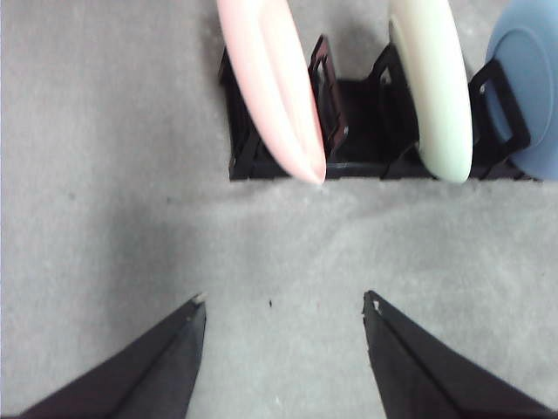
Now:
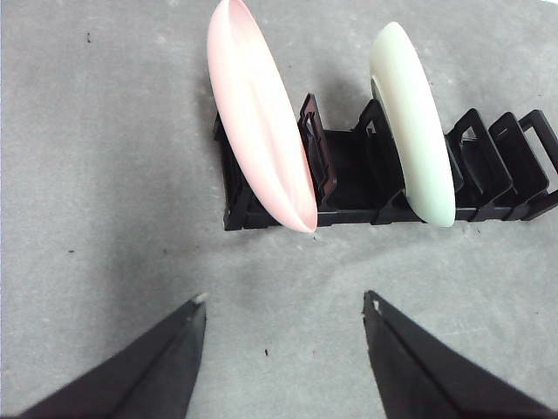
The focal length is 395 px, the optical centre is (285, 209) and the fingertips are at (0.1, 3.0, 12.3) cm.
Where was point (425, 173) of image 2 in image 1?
[443, 124]
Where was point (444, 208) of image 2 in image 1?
[459, 163]
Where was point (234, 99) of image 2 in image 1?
[244, 43]
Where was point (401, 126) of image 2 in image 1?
[420, 72]
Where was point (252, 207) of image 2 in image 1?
[258, 157]
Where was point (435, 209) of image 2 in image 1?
[449, 165]
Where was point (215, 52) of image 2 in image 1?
out of view
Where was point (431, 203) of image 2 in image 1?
[445, 158]
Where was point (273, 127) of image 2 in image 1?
[283, 72]
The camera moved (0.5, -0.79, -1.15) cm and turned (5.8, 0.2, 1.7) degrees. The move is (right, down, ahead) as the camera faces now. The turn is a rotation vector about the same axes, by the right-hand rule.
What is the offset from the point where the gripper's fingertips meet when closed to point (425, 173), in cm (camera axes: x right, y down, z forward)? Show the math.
In image 1: (443, 124)
Lens distortion: small
With the camera's turn undone = (443, 124) rotated by (-5.8, -0.2, -1.7) degrees = (437, 161)
Parallax in x = 437 - 425 = 12 px
Pixels from centre = 437 - 285 = 152 px
Depth = (focal length * move right - pixels from centre * move ahead) / parallax = (395 * 0.5 - 152 * (-1.15)) / 12 = (197.5 - (-174.8)) / 12 = 372.3 / 12 = 31.0 cm
Right of the camera = (x - centre x) * depth / focal length = (425 - 285) * 31.0 / 395 = 11.0 cm
Down from the camera = (y - centre y) * depth / focal length = (173 - 209) * 31.0 / 395 = -2.8 cm
From the fingertips = (right, down, depth) - fingertips = (11.0, -2.8, 31.0) - (0.1, 3.0, 12.3) = (10.9, -5.8, 18.7) cm
Between the fingers? no
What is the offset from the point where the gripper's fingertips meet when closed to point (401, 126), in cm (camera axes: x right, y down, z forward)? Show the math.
In image 1: (420, 72)
Lens distortion: small, but the parallax is too slight for a reliable depth
Depth ≈ 31.2 cm
Right of the camera = (x - centre x) * depth / focal length = (401 - 285) * 31.2 / 395 = 9.2 cm
Down from the camera = (y - centre y) * depth / focal length = (126 - 209) * 31.2 / 395 = -6.6 cm
From the fingertips = (right, down, depth) - fingertips = (9.2, -6.6, 31.2) - (0.1, 3.0, 12.3) = (9.1, -9.6, 18.9) cm
Between the fingers? no
